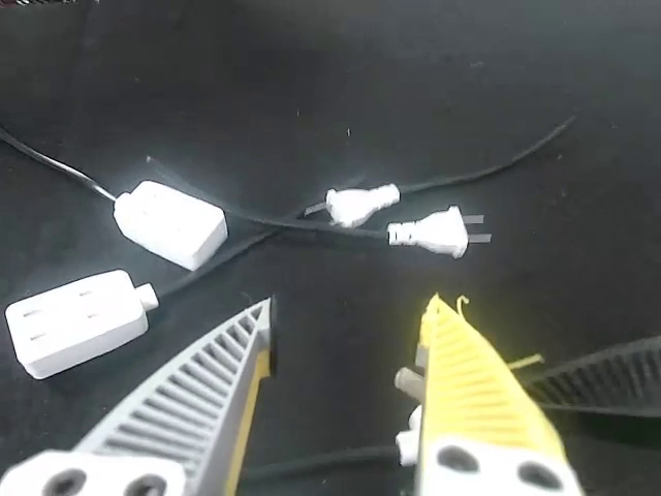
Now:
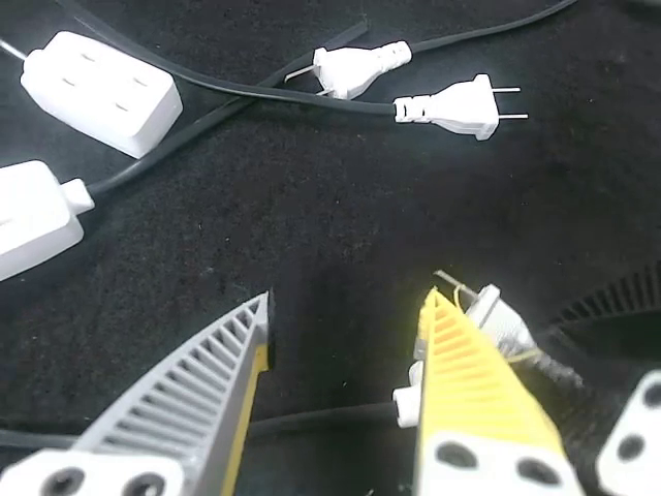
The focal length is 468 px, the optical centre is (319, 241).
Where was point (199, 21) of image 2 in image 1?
[243, 173]
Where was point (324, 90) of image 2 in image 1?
[335, 222]
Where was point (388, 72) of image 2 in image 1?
[383, 209]
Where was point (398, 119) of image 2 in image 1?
[391, 242]
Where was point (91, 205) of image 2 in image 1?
[156, 304]
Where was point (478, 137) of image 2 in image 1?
[454, 256]
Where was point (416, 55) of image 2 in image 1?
[404, 195]
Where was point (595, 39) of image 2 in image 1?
[545, 182]
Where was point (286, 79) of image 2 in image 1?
[306, 213]
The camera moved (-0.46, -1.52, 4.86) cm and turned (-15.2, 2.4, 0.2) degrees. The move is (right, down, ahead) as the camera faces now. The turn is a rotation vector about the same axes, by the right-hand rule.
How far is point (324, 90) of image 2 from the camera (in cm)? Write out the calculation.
Match in image 1: (335, 222)
Lens distortion: small
With the camera's turn undone = (335, 222) rotated by (15.2, -2.4, -0.2) degrees = (315, 93)
Disparity in x = 315 - 324 = -9 px, too small to triangulate
Depth by eye ~ 18.3 cm
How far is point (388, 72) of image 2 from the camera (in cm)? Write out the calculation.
Match in image 1: (383, 209)
Lens distortion: small
With the camera's turn undone = (383, 209) rotated by (15.2, -2.4, -0.2) degrees = (366, 79)
Disparity in x = 366 - 388 = -22 px
Pixels from centre = 366 - 319 = 47 px
Depth = (focal length * move right - pixels from centre * move ahead) / disparity = (468 * (-0.46) - 47 * 4.86) / (-22) = (-215.28 - 228.42) / (-22) = -443.7 / (-22) = 20.2 cm
